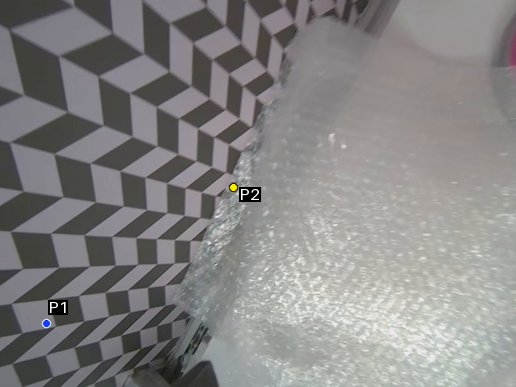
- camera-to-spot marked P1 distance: 11.9 inches
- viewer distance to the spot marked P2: 13.8 inches
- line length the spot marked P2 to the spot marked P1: 7.0 inches
